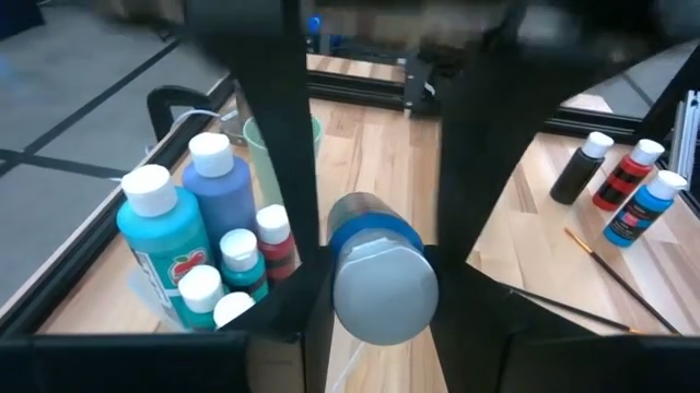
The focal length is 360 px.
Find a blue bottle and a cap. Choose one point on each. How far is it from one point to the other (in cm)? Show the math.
Blue bottle: pixel (159, 217), depth ≈ 22.4 cm
Cap: pixel (147, 181), depth ≈ 21.6 cm
Difference across the image ≈ 2.3 cm
Depth difference = 22.4 - 21.6 = 0.8 cm
Distance = sqrt(difference across the image^2 + depth difference^2) = sqrt(2.3^2 + 0.8^2) = 2.4 cm
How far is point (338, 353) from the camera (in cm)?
31.1
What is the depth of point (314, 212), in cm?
10.7
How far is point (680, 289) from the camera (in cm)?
39.6
